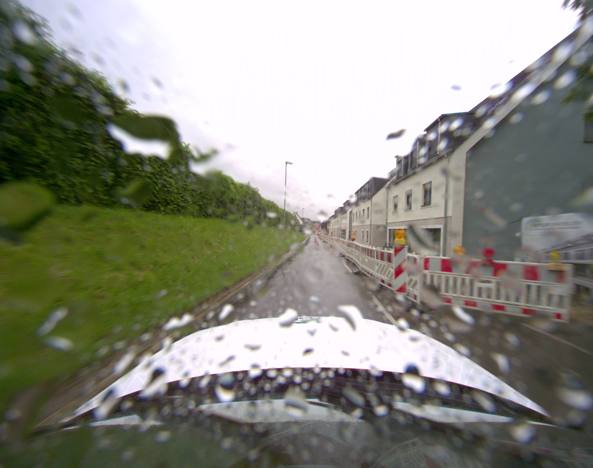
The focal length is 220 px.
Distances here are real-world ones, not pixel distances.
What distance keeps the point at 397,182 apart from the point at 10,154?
1920 centimetres

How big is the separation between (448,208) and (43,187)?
47.4ft

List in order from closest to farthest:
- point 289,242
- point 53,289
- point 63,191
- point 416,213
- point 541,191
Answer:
1. point 53,289
2. point 63,191
3. point 541,191
4. point 416,213
5. point 289,242

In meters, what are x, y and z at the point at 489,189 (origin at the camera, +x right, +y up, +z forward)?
(9.17, 2.06, 10.78)

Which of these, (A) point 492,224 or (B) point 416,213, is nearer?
(A) point 492,224

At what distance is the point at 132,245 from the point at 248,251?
589 cm

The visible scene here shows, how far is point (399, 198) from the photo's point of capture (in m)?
17.2

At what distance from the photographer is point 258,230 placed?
16.5 m

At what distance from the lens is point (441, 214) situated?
11.4m

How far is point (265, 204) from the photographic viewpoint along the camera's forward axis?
89.9ft

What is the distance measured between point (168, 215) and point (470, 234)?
44.7 ft

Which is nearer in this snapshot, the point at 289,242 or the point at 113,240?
the point at 113,240

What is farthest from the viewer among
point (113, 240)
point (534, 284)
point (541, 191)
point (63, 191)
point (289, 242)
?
point (289, 242)

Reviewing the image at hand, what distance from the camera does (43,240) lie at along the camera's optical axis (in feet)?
11.8

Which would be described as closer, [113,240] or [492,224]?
[113,240]

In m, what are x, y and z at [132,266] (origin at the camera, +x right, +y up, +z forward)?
(-3.39, -0.68, 4.48)

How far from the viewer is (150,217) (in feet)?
22.3

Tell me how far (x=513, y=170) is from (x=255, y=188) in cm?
1905

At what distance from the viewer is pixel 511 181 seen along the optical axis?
1070 cm

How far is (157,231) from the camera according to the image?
593 cm

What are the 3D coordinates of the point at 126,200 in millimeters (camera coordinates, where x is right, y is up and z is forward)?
(-6005, 1114, 7670)

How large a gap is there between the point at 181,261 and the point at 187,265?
30 centimetres

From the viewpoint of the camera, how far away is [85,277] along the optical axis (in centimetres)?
345
